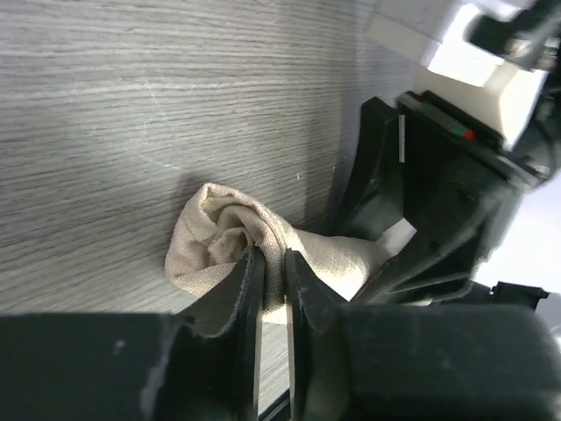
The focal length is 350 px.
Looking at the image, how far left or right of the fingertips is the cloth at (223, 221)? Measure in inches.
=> 0.8 in to the left
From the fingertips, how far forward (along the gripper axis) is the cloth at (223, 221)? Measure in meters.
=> 0.008 m
